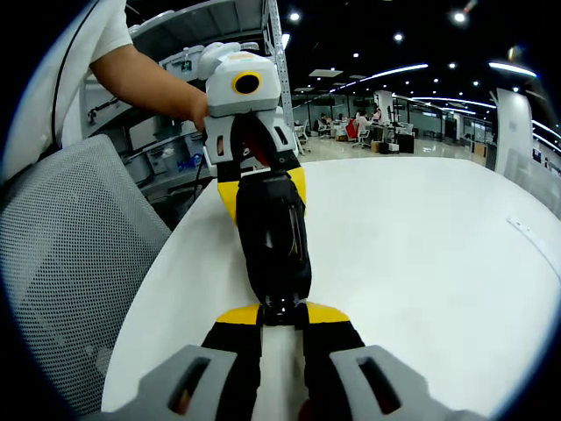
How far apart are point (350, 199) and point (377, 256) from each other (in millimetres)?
134

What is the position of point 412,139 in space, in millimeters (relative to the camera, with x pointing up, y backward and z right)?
(1961, -3585, 3269)

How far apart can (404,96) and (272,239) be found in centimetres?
685.7

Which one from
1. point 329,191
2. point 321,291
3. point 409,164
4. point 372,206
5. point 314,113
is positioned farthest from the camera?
point 314,113

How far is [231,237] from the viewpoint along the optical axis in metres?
0.224

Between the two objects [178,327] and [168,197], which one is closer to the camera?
[178,327]

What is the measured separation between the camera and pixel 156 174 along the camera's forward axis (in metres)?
1.149

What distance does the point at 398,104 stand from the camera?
420.5cm

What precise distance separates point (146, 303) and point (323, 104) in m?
6.489

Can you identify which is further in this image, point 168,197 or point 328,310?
point 168,197

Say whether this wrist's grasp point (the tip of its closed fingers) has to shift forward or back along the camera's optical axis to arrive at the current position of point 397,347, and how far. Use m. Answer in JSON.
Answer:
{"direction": "back", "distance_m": 0.044}

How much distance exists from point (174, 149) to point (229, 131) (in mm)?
1156

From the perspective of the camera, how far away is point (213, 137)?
170 millimetres

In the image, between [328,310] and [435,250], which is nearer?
[328,310]

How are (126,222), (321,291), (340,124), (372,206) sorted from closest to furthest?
(321,291) < (126,222) < (372,206) < (340,124)

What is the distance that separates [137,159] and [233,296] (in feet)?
4.793

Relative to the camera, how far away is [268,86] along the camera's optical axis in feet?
0.467

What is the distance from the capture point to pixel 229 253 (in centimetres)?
19.4

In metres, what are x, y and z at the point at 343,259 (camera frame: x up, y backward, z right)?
(-0.041, -0.167, 0.056)

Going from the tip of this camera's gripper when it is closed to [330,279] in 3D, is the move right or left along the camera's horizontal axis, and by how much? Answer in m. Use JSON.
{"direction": "right", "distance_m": 0.035}

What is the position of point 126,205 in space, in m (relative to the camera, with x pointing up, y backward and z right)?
(0.014, -0.186, -0.215)

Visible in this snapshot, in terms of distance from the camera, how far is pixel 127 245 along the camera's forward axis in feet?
0.559

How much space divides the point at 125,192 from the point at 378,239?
1.084ft

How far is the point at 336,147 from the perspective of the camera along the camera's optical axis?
14.072ft

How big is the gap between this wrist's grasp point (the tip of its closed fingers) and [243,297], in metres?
0.041

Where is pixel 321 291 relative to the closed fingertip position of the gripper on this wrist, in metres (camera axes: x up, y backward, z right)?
(0.001, -0.013, 0.026)

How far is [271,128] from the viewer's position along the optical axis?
0.602 ft
